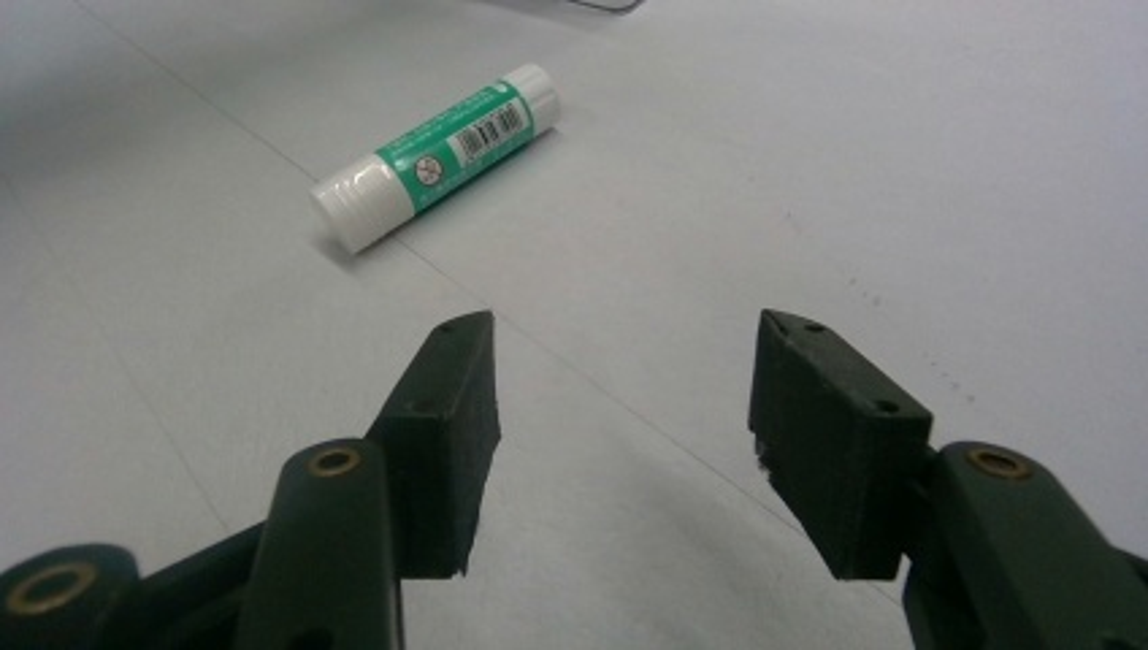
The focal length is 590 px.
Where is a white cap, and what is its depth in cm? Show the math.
Location: (361, 199)
Endpoints: (329, 224), (396, 179)
Apparent span = sqrt((396 - 329)**2 + (224 - 179)**2) = 81 px
True span ~ 2.6 cm
Distance from the camera = focal length * true span / apparent span = 590 * 2.6 / 81 = 18.9 cm
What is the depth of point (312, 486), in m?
0.065
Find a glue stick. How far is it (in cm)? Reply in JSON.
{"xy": [393, 182], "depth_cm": 19.5}
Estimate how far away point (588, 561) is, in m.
0.134
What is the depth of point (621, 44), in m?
0.269
